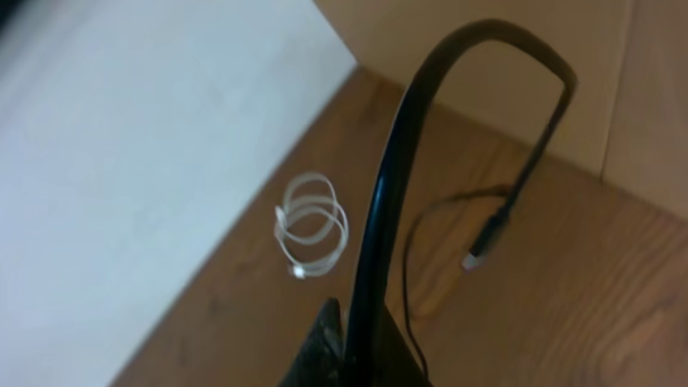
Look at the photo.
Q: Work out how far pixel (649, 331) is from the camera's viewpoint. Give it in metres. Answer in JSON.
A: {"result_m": 0.402}
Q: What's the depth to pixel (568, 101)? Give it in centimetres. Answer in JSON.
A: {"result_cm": 37.9}
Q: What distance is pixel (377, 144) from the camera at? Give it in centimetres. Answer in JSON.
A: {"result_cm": 62.6}
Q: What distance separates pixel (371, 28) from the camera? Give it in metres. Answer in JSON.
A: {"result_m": 0.535}
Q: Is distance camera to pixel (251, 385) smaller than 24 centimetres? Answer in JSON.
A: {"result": false}
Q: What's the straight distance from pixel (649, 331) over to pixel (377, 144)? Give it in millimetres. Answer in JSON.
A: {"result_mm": 396}
